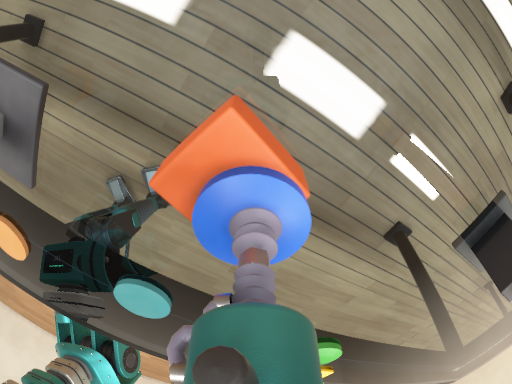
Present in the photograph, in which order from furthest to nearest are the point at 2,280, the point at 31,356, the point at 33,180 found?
the point at 31,356 → the point at 2,280 → the point at 33,180

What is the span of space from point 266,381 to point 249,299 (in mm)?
36

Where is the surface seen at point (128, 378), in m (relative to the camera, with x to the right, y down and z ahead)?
(-0.386, 0.565, 0.595)

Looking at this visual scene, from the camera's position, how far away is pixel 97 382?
1.628 feet

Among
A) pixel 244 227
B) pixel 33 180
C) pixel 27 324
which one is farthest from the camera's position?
pixel 27 324

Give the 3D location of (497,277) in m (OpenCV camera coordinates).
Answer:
(0.231, 0.082, 0.168)

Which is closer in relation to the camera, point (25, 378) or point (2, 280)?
point (25, 378)

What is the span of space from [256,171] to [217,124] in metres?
0.027

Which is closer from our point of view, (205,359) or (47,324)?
(205,359)

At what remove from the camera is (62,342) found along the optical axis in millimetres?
532

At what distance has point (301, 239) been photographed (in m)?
0.133

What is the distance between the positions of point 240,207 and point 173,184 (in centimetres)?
3.7

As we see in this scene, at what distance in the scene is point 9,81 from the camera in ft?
0.363

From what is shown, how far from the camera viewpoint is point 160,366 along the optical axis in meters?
2.311

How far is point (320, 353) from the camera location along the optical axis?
10.81 inches

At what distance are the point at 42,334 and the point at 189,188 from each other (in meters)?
3.711

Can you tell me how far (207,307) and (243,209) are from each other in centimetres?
4.6

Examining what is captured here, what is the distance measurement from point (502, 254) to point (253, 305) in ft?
0.871

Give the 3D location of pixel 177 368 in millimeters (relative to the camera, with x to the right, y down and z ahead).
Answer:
(-24, 54, 66)

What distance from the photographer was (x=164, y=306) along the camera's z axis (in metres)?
0.228

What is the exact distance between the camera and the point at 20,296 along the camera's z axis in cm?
181.4

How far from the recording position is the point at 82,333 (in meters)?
0.609

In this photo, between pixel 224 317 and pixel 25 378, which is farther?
pixel 25 378
